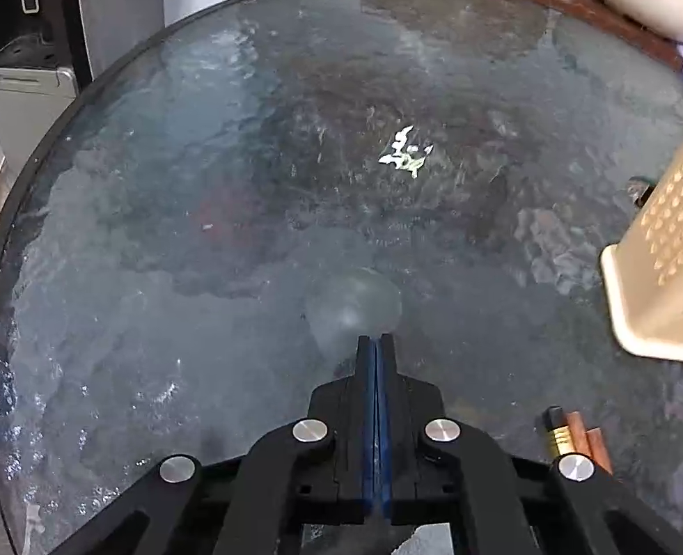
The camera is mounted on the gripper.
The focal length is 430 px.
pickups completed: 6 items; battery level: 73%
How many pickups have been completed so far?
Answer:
6 items
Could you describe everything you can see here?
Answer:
A black gripper with closed jaws and silver round joints reaches over a dark, glossy round tabletop with a rippled, reflective surface. On the right is a beige container with a bumpy or perforated side, and near the gripper are a few short brown sticks and a black and gold piece. Part of some black and gray equipment shows in the upper left corner.
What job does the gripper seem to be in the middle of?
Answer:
Unclear; it's closed and empty over a table
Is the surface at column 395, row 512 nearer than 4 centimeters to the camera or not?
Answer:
no
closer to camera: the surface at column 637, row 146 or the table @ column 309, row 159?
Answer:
That's the table @ column 309, row 159.
